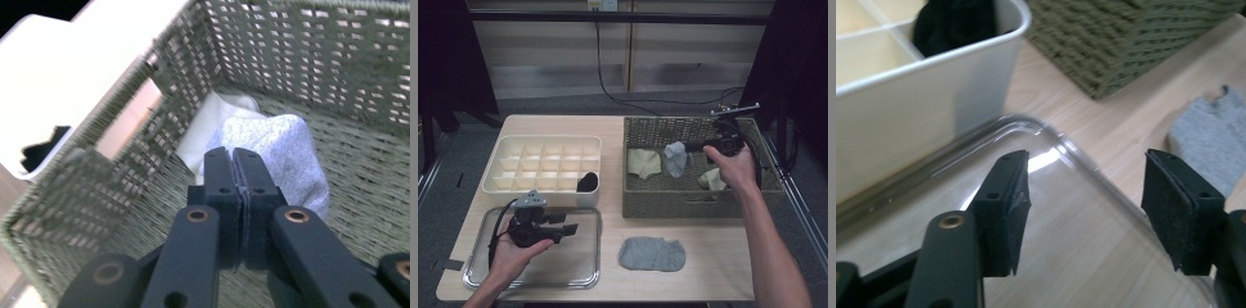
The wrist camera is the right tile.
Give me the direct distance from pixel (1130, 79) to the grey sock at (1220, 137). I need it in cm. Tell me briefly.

About 10.2 cm apart.

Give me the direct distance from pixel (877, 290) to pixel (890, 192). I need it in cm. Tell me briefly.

About 11.4 cm apart.

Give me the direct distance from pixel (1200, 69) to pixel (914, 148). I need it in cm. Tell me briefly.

About 31.6 cm apart.

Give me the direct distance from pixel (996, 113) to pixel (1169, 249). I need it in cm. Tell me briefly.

About 15.6 cm apart.

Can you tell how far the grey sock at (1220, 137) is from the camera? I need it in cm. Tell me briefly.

I'd say 25.1 cm.

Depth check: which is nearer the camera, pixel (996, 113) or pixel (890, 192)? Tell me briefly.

Pixel (890, 192) is closer.

